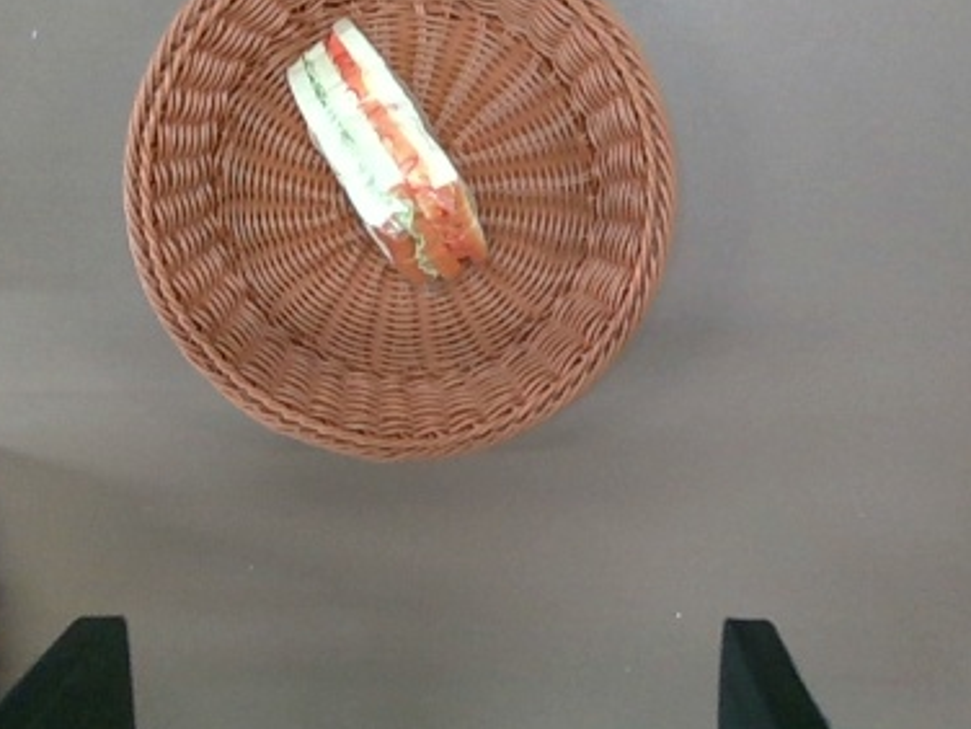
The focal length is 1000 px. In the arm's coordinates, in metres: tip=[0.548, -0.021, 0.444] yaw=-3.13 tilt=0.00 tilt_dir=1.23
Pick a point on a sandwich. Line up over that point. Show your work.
Sandwich: at (388, 158)
Going straight down, the gripper lands at: (483, 279)
Offset right in the picture: about -0.041 m
Offset up in the picture: about 0.071 m
Picture right, in the arm's axes = (cos(yaw), sin(yaw)) = (cos(-3.13), sin(-3.13)) = (-1.000, -0.012)
Picture up, in the arm's axes = (-sin(yaw), cos(yaw)) = (0.012, -1.000)
Move = offset right * picture right + offset up * picture up = -0.041 * (-1.000, -0.012) + 0.071 * (0.012, -1.000) = (0.042, -0.071) m
New position = tip + move = (0.548, -0.021) + (0.042, -0.071) = (0.590, -0.092) m
Distance to move = sqrt(0.042^2 + (-0.071)^2) = 0.082 m
Lined up before moving (within 0.02 m)? 0.082 >= 0.02, so no
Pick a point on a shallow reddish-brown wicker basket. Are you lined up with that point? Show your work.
Shallow reddish-brown wicker basket: at (231, 327)
Going straight down, the gripper lands at: (483, 279)
Offset right in the picture: about -0.142 m
Offset up in the picture: about -0.022 m
Picture right, in the arm's axes = (cos(yaw), sin(yaw)) = (cos(-3.13), sin(-3.13)) = (-1.000, -0.012)
Picture up, in the arm's axes = (-sin(yaw), cos(yaw)) = (0.012, -1.000)
Move = offset right * picture right + offset up * picture up = -0.142 * (-1.000, -0.012) + (-0.022) * (0.012, -1.000) = (0.142, 0.024) m
New position = tip + move = (0.548, -0.021) + (0.142, 0.024) = (0.690, 0.003) m
Distance to move = sqrt(0.142^2 + 0.024^2) = 0.144 m
Lined up (within 0.02 m)? 0.144 >= 0.02, so no
